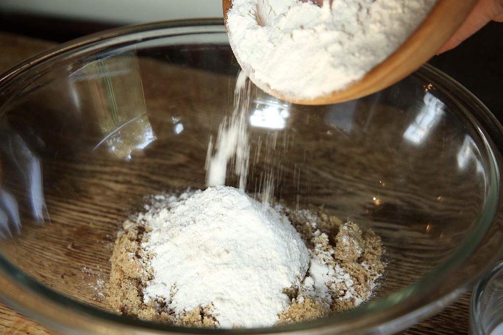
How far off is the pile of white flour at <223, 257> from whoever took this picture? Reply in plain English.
It's roughly 15.0 inches from the lens.

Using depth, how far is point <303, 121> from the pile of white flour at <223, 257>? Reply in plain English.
Roughly 5.1 inches.

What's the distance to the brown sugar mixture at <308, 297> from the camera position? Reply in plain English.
It's about 14.5 inches away.

